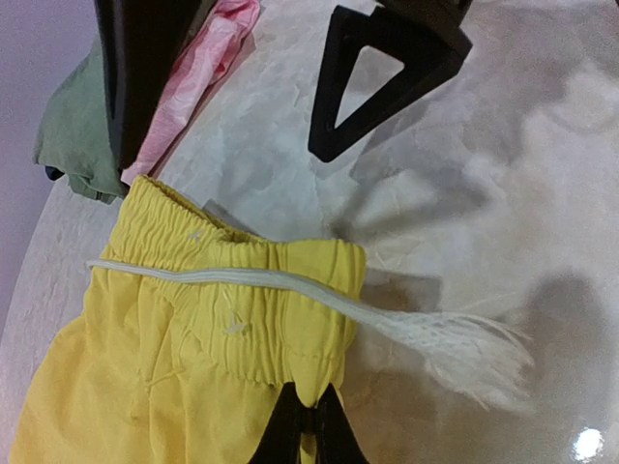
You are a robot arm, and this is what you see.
Looking at this photo, what's the depth of the point at column 372, row 214?
(A) 11.3 centimeters
(B) 17.4 centimeters
(B)
Is the point at column 444, row 139 nearer to the camera than the point at column 361, row 125, or the other way round?
(A) the point at column 361, row 125
(B) the point at column 444, row 139
(A)
For the log: distance between the point at column 567, row 313 and the point at column 361, row 125?
(A) 12.8 centimeters
(B) 24.3 centimeters
(A)
If I drew a straight line from the point at column 444, row 139 to the point at column 372, row 214, how long would it be?
(A) 2.6 centimeters
(B) 4.0 centimeters
(C) 1.7 centimeters
(D) 6.0 centimeters
(D)
